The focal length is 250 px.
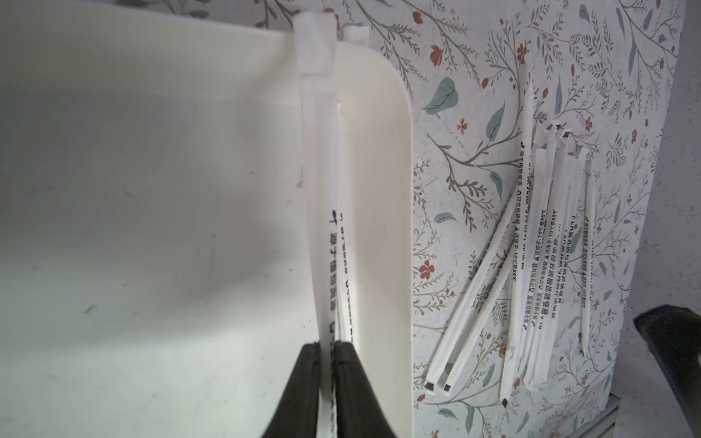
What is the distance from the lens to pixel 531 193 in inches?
8.18

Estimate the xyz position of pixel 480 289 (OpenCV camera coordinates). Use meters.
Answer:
(0.117, 0.055, 0.196)

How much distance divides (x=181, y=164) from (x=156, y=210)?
0.065 feet

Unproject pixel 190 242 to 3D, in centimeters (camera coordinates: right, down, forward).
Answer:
(-6.0, 1.0, 10.3)

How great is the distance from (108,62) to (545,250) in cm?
32.3

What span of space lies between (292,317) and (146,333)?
6.1 cm

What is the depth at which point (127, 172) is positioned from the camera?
0.093 metres

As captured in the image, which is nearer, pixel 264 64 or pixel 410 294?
pixel 264 64

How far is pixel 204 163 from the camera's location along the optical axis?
10.3 cm

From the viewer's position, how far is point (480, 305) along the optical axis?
199 mm

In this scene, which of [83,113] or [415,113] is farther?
[415,113]

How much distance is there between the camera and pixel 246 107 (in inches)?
4.20

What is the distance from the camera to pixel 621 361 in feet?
1.330

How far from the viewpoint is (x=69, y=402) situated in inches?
3.58

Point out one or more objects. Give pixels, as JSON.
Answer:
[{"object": "tray", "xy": [401, 181]}]

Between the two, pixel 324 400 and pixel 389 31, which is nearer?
pixel 324 400

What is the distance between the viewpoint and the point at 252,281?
0.377 feet

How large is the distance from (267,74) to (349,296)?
11.7cm
